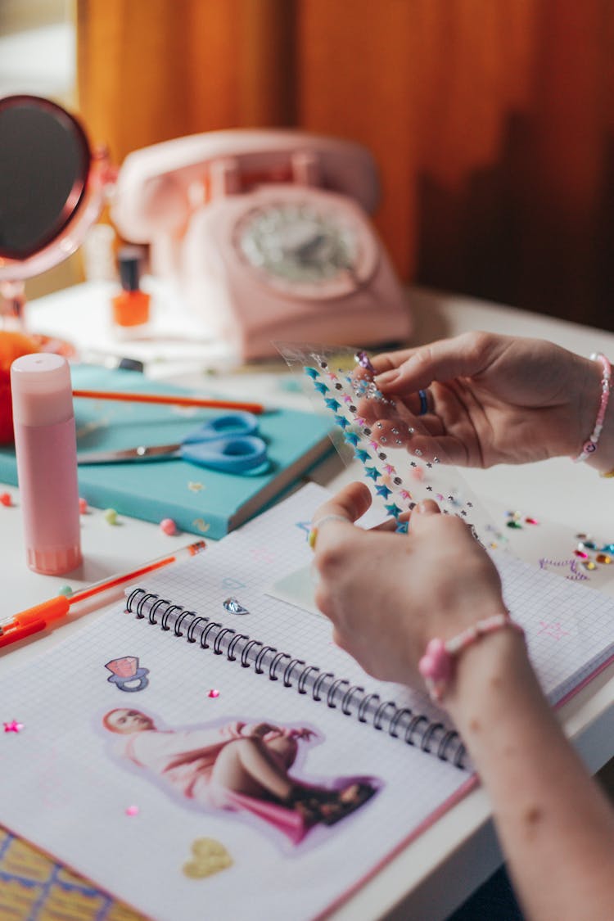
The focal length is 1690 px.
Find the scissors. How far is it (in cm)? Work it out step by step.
Pixel: (201, 447)
Edges: (76, 458), (264, 441)
Apparent span = √((264 − 76)² + (458 − 441)²) = 189 px
Real span ≈ 11.5 cm
Distance = focal length × real span ÷ apparent span = 1690 × 11.5 ÷ 189 = 102.8 cm
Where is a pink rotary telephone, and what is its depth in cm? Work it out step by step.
Pixel: (266, 237)
Edges: (125, 162), (407, 309)
Apparent span = √((407 − 125)² + (309 − 162)²) = 318 px
Real span ≈ 23.6 cm
Distance = focal length × real span ÷ apparent span = 1690 × 23.6 ÷ 318 = 125.4 cm
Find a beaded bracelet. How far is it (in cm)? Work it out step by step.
Pixel: (452, 650)
Edges: (424, 679), (505, 613)
Apparent span = √((505 − 424)² + (679 − 613)²) = 104 px
Real span ≈ 4.7 cm
Distance = focal length × real span ÷ apparent span = 1690 × 4.7 ÷ 104 = 76.4 cm
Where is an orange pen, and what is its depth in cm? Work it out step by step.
Pixel: (172, 400)
Edges: (73, 391), (264, 408)
Apparent span = √((264 − 73)² + (408 − 391)²) = 192 px
Real span ≈ 12.3 cm
Distance = focal length × real span ÷ apparent span = 1690 × 12.3 ÷ 192 = 108.3 cm
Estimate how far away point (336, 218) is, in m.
1.286
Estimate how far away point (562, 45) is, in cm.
134.0
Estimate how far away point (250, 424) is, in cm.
105.7
